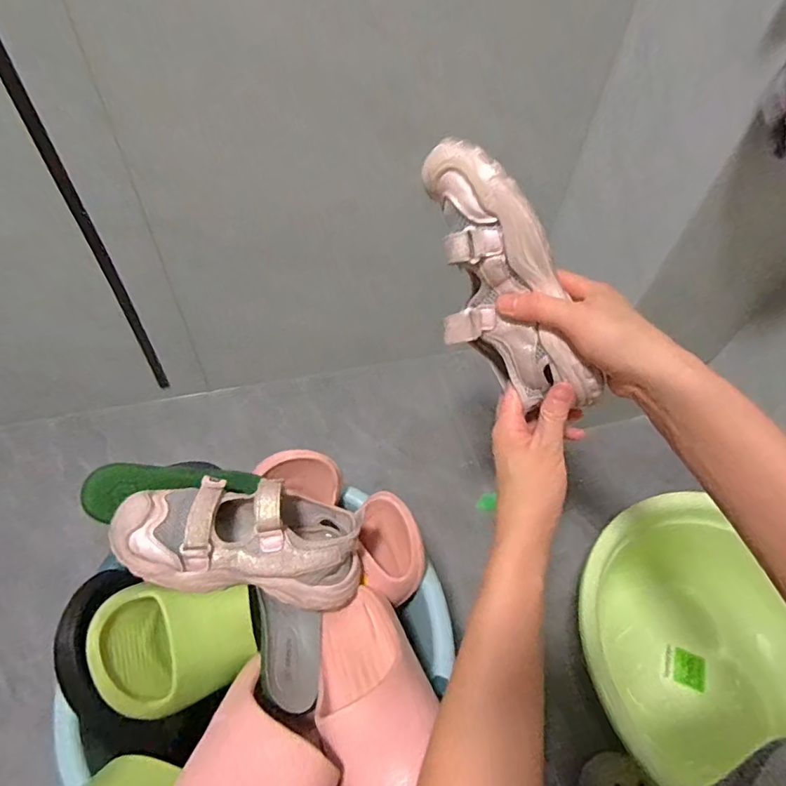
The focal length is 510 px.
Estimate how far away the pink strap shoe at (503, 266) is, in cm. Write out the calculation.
Edges: (438, 143), (540, 403)
Real size across the line of sight ≈ 20.9 cm
Apparent size = sqrt((540 - 438)^2 + (403 - 143)^2) = 279 px
Depth = focal length * real size / apparent size = 510 * 20.9 / 279 = 38.2 cm
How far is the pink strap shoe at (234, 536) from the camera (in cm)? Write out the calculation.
Edges: (110, 522), (359, 559)
Real size across the line of sight ≈ 23.6 cm
Apparent size = sqrt((359 - 110)^2 + (559 - 522)^2) = 252 px
Depth = focal length * real size / apparent size = 510 * 23.6 / 252 = 47.8 cm
